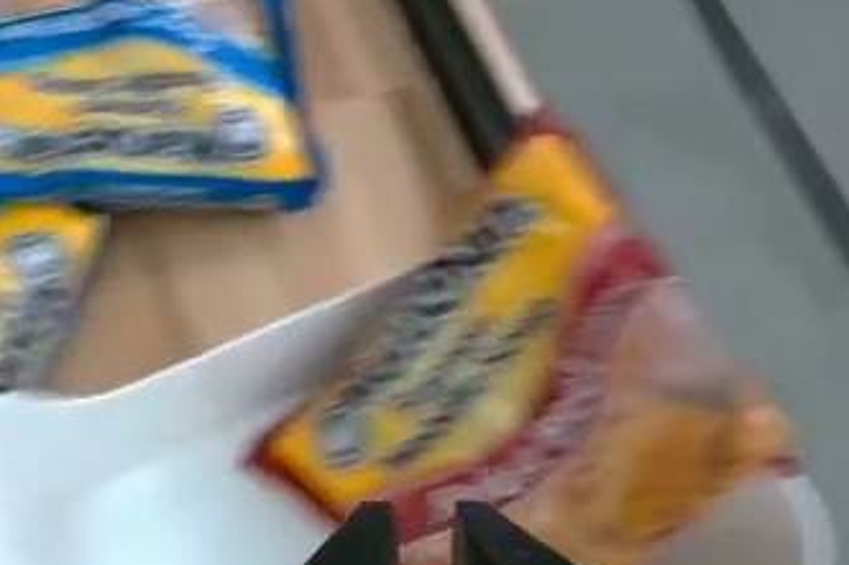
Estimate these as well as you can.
sideways move to the blue-and-yellow noodle packet at <113, 75>: 96 mm left
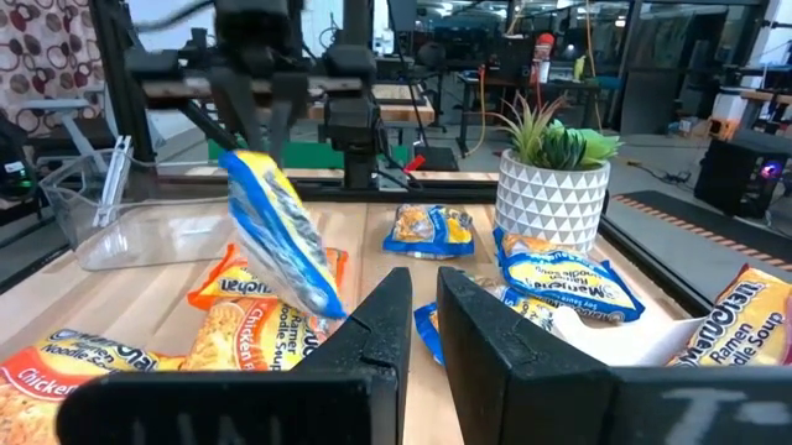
sideways move to the blue-and-yellow noodle packet at <546, 270>: 152 mm right
